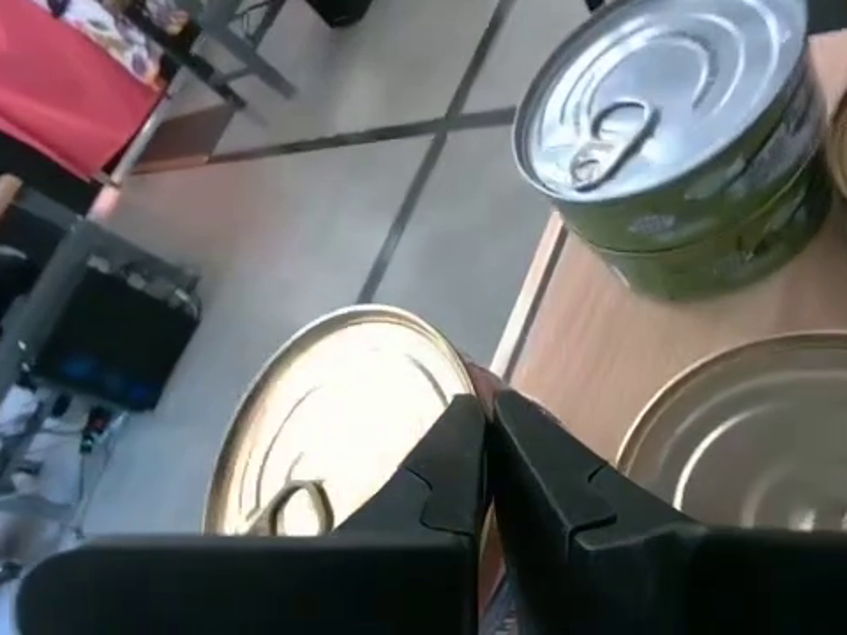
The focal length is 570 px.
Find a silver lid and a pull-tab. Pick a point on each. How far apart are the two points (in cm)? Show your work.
Silver lid: pixel (662, 80), depth ~ 16.3 cm
Pull-tab: pixel (599, 159), depth ~ 16.5 cm
Difference in the image plane ~ 2.9 cm
Depth difference = 16.5 - 16.3 = 0.2 cm
Total distance = sqrt(difference in the image plane**2 + depth difference**2) = sqrt(2.9**2 + 0.2**2) = 2.9 cm
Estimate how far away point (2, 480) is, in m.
2.634
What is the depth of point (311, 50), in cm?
318.7
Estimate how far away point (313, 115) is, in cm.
278.5
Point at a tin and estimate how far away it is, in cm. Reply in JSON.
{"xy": [823, 431], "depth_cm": 12.2}
